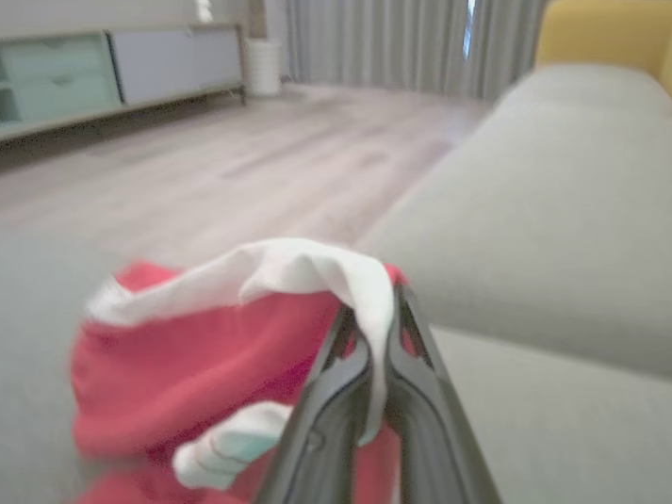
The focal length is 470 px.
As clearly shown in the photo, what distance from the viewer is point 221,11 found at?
310.9 cm

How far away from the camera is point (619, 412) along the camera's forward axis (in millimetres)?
276

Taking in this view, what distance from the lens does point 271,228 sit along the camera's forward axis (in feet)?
4.606

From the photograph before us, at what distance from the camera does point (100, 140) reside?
232.6cm

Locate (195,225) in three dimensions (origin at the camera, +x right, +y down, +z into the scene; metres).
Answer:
(-0.418, -0.078, 1.432)

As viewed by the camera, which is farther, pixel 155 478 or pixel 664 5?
pixel 664 5

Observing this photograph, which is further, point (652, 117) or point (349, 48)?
point (349, 48)

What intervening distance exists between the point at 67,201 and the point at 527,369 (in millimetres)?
1696

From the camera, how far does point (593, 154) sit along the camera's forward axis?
0.796 m

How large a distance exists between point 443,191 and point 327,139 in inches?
66.70

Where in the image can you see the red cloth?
[184,375]

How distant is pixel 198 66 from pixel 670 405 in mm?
2753

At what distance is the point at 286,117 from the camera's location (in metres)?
2.734

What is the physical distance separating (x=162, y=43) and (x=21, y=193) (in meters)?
1.079

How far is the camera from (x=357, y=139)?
229.7 centimetres

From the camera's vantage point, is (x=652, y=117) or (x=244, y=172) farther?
(x=244, y=172)

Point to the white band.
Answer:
[353,283]

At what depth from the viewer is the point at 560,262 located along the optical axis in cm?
48.4

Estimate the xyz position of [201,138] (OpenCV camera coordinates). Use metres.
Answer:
(-0.656, -0.559, 2.349)
